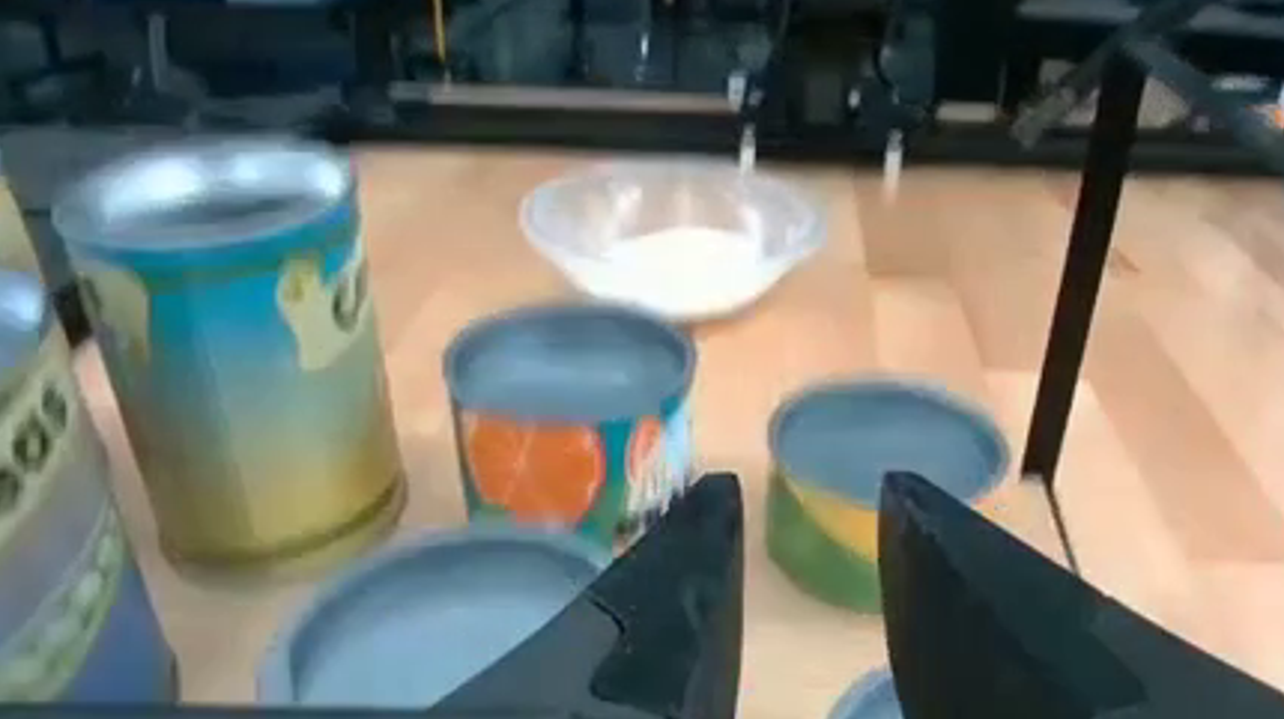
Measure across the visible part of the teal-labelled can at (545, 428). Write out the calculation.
Actual size ≈ 6.1 cm
Edges: (455, 428), (691, 428)
Apparent size = 691 - 455 = 236 px
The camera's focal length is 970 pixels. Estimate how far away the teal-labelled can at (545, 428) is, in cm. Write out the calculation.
Distance = focal length * actual size / apparent size = 970 * 6.1 / 236 = 25.1 cm
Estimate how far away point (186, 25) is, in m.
2.032
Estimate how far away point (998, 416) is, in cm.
42.8
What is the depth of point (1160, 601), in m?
0.327
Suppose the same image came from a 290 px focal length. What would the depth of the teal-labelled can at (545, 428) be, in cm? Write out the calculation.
Distance = focal length * actual size / apparent size = 290 * 6.1 / 236 = 7.5 cm
